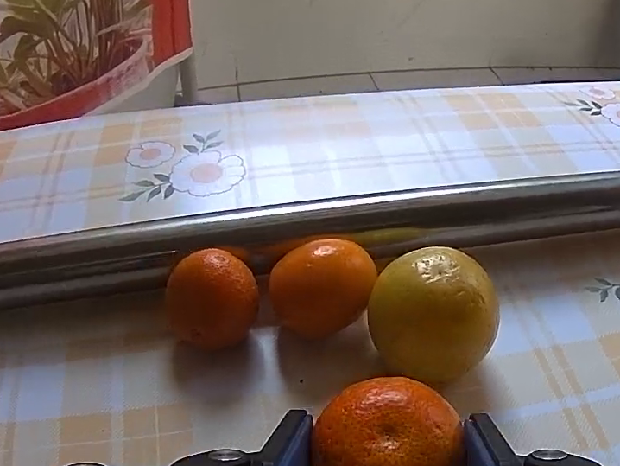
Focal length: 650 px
Input: Sweeping your eyes across the image from right to left, which do you reach first, the tangerine at (211, 287) or the lemon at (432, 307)?
Output: The lemon
Input: If tape were laid horizontally from the left edge of the picture, which would it reach only using more tape, the lemon or the tangerine at (211, 287)?
Output: The lemon
